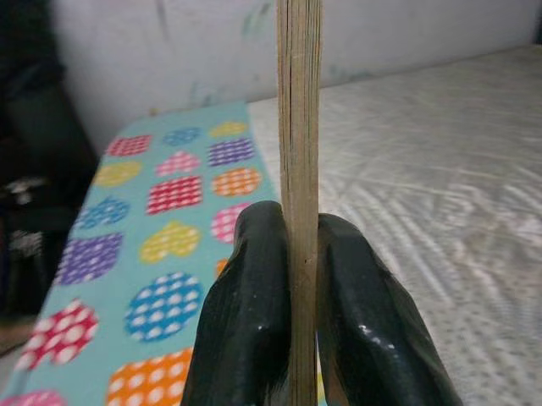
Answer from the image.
**When you look at this photo, can you tell me which of the two, the spot at pixel column 393, row 210 or the spot at pixel column 283, row 172, is positioned farther away from the camera that took it?**
spot at pixel column 393, row 210

**Depth to the spot at pixel column 8, row 252, please. (in centimeters) Number only.**
93.7

**Work out how much farther the spot at pixel column 90, row 294 lies from the camera than the spot at pixel column 284, row 81 does. (in centimeters) Number only.**
51.1

**Hey, which is nearer the camera, the spot at pixel column 332, row 170 or the spot at pixel column 311, row 42?**
spot at pixel column 311, row 42

